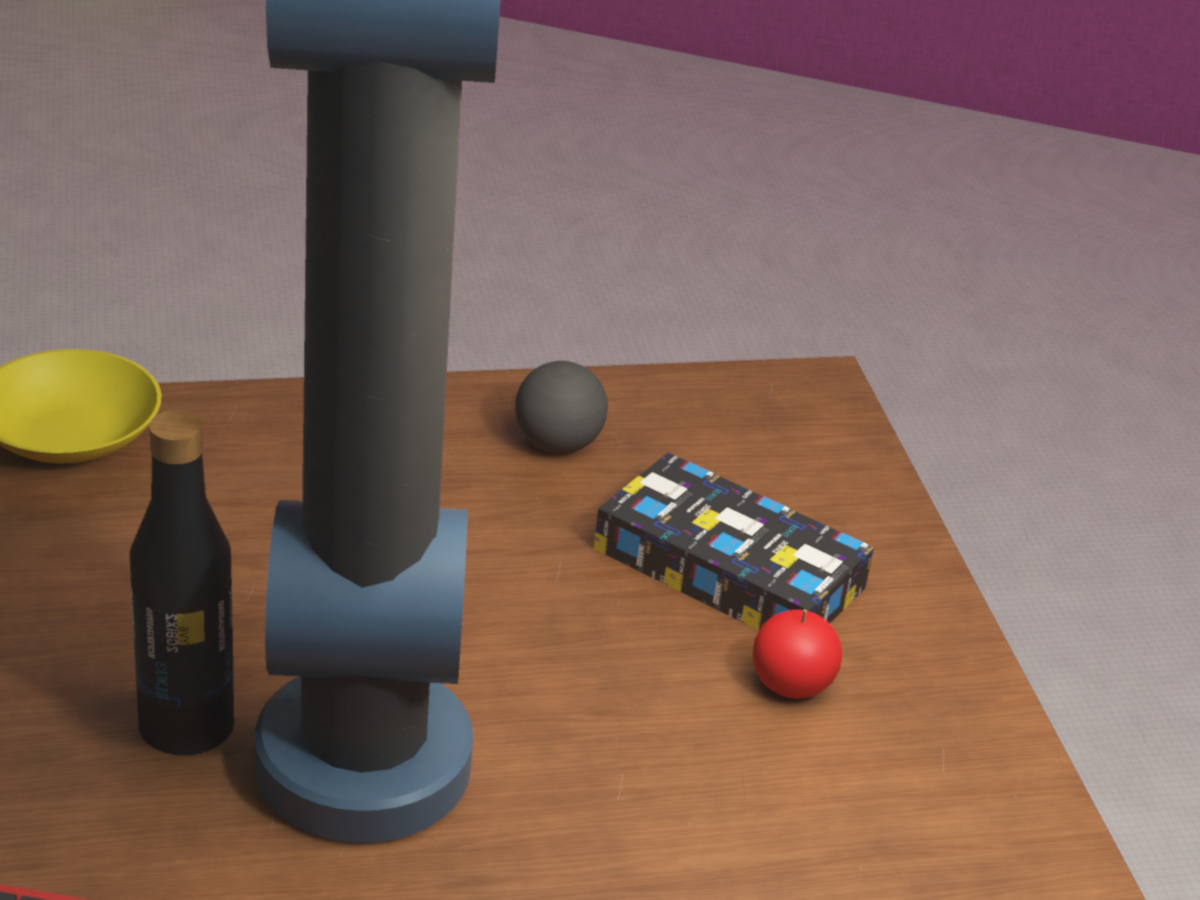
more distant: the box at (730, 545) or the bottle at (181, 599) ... box
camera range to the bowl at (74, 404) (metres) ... 1.62
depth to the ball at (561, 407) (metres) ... 1.59
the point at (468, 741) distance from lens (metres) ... 1.32
